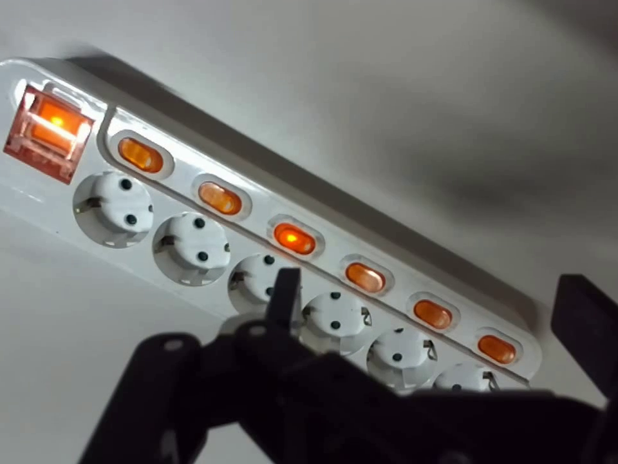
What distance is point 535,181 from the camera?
0.26 meters

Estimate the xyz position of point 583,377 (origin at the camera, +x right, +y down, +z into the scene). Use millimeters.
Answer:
(179, 95, 296)

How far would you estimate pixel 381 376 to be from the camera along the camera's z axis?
0.27 m

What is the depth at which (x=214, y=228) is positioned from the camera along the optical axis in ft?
0.85

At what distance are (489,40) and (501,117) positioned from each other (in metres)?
0.04

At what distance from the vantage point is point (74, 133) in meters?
0.23

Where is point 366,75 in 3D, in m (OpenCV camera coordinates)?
(0.031, -0.083, 0.249)

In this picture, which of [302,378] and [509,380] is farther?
[509,380]

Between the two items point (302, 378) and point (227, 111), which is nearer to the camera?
point (302, 378)

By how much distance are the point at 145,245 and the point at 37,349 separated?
0.421 feet

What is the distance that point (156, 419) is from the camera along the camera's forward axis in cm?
8.7

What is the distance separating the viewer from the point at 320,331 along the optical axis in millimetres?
272

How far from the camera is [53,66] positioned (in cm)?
23.4

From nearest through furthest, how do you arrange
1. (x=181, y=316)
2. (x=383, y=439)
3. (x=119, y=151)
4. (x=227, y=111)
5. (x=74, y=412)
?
(x=383, y=439), (x=119, y=151), (x=227, y=111), (x=181, y=316), (x=74, y=412)

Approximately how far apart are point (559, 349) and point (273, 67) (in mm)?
243

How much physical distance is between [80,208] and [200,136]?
2.78 inches

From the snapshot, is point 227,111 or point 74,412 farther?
point 74,412

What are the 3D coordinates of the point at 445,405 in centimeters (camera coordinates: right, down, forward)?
(2.7, 3.4, 9.1)

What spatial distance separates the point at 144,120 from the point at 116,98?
20mm

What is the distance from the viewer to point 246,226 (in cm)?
24.3

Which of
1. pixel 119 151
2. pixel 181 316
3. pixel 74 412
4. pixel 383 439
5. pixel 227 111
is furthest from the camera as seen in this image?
pixel 74 412

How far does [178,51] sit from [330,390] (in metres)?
0.22

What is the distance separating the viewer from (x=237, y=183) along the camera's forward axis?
0.24 metres
